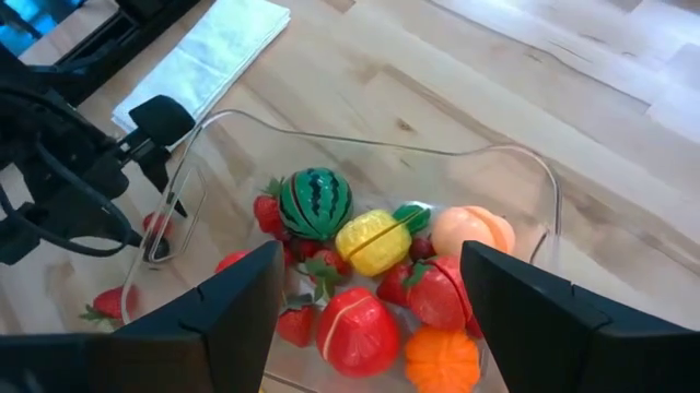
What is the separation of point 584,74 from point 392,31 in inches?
7.86

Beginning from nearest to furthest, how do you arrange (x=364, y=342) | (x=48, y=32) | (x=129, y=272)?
(x=364, y=342), (x=129, y=272), (x=48, y=32)

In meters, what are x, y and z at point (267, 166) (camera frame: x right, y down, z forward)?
(-0.084, -0.030, 0.373)

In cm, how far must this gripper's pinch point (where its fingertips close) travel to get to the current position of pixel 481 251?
2.9

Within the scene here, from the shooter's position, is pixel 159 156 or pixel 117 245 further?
pixel 117 245

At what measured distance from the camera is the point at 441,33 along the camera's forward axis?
0.385m

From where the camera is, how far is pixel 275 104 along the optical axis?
1.319 ft

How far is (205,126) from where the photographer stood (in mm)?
414

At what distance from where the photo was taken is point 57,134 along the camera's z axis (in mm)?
264

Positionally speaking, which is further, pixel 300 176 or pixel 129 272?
pixel 129 272

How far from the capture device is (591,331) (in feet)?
0.200

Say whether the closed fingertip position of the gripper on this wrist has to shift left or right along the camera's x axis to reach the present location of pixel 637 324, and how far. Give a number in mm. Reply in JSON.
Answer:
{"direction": "right", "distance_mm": 39}

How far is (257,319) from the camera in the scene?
0.259 feet

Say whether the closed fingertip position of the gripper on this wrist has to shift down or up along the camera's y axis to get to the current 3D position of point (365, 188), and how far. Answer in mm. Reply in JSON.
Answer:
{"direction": "up", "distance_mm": 25}

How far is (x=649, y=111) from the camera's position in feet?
0.996

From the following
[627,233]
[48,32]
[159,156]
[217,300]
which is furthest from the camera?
[48,32]

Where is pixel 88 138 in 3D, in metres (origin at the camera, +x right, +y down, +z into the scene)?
(-0.196, -0.043, 0.267)

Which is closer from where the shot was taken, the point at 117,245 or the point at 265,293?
the point at 265,293

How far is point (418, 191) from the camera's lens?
326 mm

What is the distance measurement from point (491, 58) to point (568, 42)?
0.073 m

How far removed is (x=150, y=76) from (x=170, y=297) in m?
0.292

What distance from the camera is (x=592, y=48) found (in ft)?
1.107

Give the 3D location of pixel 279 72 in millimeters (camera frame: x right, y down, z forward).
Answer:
(-81, -145, 418)

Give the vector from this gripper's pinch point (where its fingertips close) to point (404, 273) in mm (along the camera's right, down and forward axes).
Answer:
(31, 40, 158)

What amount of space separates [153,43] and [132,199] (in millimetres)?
239

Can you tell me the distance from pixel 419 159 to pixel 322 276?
14.2cm

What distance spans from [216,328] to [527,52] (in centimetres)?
39.0
